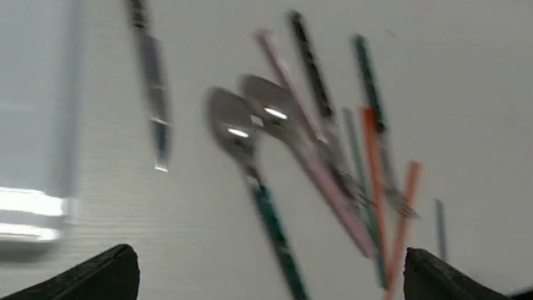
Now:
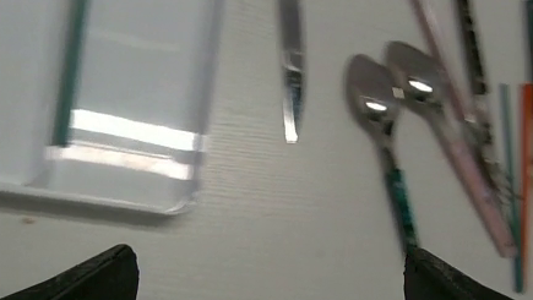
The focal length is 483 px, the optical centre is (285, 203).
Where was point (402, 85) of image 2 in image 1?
[259, 112]
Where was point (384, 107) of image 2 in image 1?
[244, 132]
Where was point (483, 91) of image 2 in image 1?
[329, 114]
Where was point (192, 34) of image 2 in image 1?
[52, 73]
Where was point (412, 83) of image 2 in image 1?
[267, 110]
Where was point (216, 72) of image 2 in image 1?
[79, 108]
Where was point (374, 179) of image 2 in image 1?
[243, 198]
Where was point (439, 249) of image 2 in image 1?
[310, 255]
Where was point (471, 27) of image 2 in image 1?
[312, 61]
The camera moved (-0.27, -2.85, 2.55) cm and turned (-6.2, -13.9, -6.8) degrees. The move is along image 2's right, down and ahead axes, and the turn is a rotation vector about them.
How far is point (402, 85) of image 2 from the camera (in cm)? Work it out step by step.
Match in image 1: (259, 112)
Lens distortion: small
With the camera's turn undone = (259, 112) rotated by (6.2, 13.9, 6.8) degrees = (393, 59)
Shift in y = 59 - 85 = -26 px
Pixels from centre = 59 - 203 = -144 px
Depth = (focal length · move down - pixels from centre · move ahead) / shift = (483 · (-2.85) - (-144) · 2.55) / (-26) = (-1376.55 - (-367.2)) / (-26) = -1009.35 / (-26) = 38.8 cm
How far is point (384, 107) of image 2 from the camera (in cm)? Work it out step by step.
Match in image 1: (244, 132)
Lens distortion: small
With the camera's turn undone = (244, 132) rotated by (6.2, 13.9, 6.8) degrees = (374, 79)
Shift in y = 79 - 107 = -28 px
Pixels from centre = 79 - 203 = -124 px
Depth = (focal length · move down - pixels from centre · move ahead) / shift = (483 · (-2.85) - (-124) · 2.55) / (-28) = (-1376.55 - (-316.2)) / (-28) = -1060.35 / (-28) = 37.9 cm
